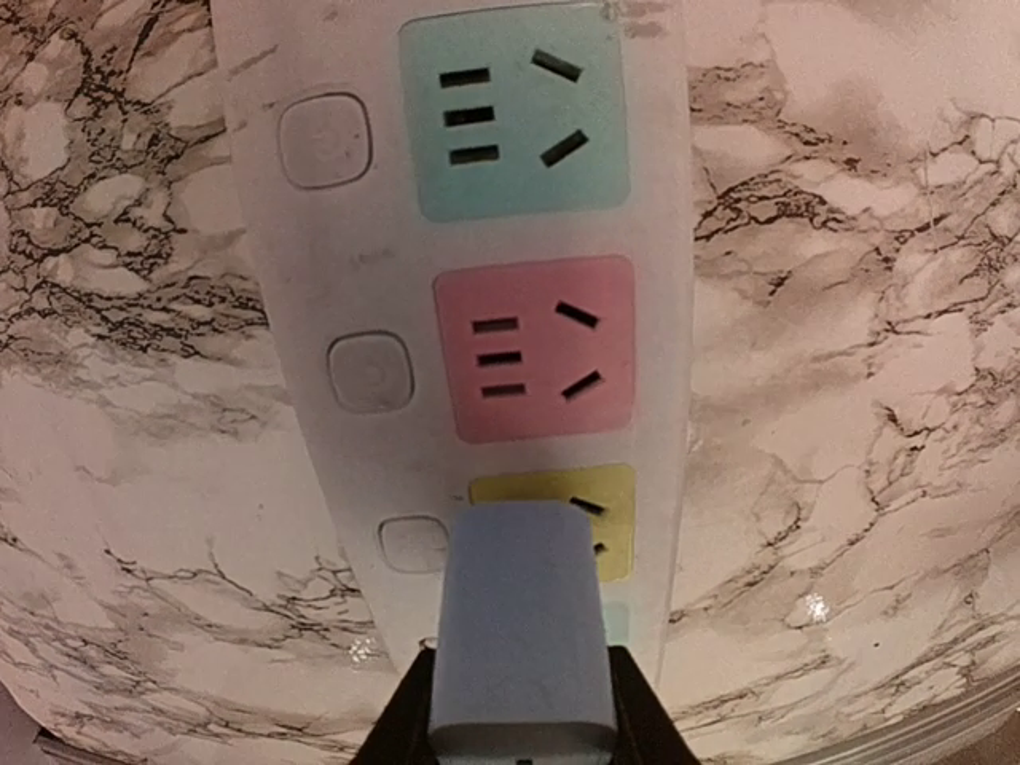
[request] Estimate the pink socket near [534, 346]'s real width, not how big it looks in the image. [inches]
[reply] That'd be about 1.3in.
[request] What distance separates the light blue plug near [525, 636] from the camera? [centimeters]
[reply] Maybe 7.6cm.
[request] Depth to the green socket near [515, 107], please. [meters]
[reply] 0.074m or so.
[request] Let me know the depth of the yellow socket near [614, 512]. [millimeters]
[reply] 111mm.
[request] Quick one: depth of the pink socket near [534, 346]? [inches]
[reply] The pink socket near [534, 346] sits about 3.6in away.
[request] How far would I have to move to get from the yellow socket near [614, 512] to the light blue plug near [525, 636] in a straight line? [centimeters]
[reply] approx 4.1cm
